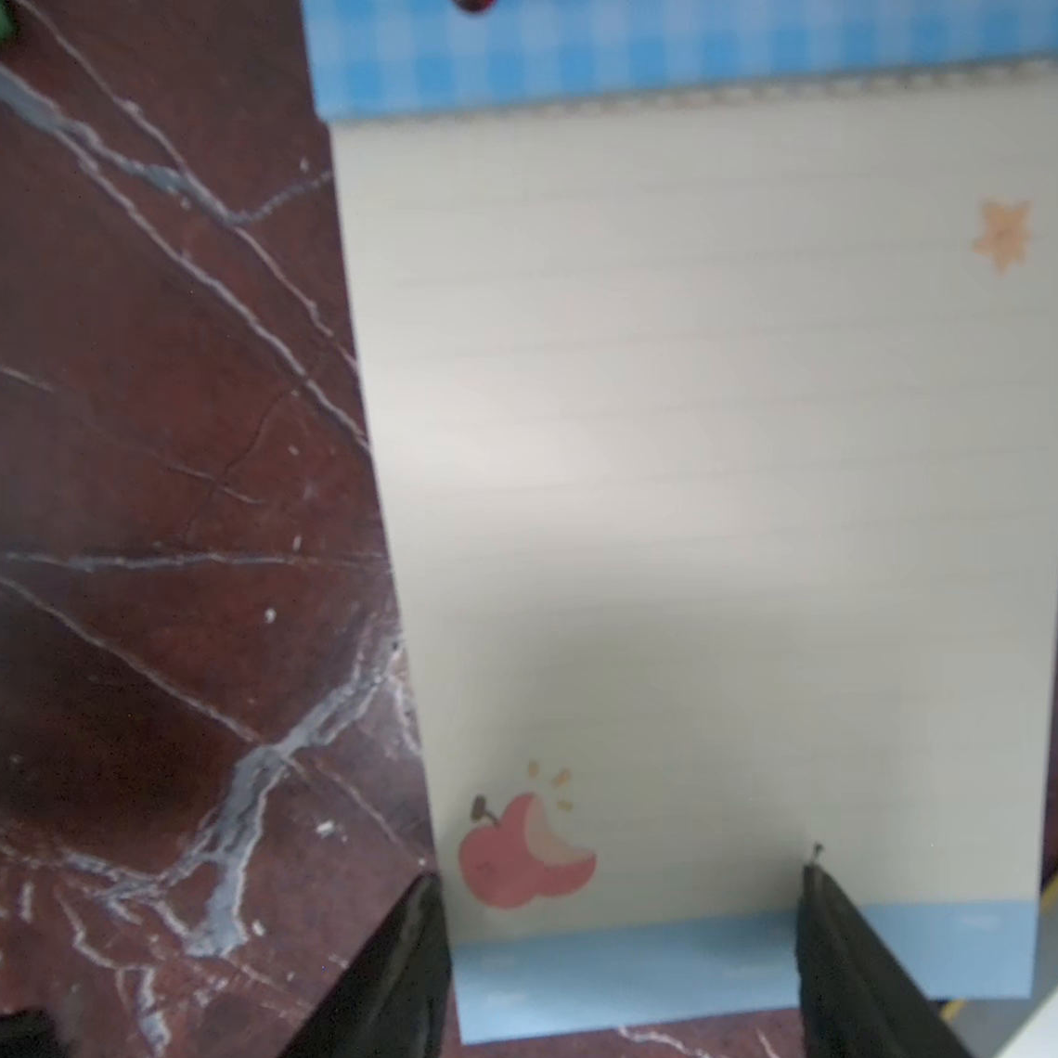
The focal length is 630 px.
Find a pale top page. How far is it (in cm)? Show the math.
Position in the image: (722, 396)
Edge pixels: (716, 101), (788, 907)
Span in pixels = sqrt((788 - 716)^2 + (907 - 101)^2) = 809 px
Actual span ≈ 10.3 cm
Depth = focal length * actual span / span in pixels = 630 * 10.3 / 809 = 8.0 cm
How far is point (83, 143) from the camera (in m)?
0.088
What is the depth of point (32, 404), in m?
0.094
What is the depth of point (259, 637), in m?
0.102
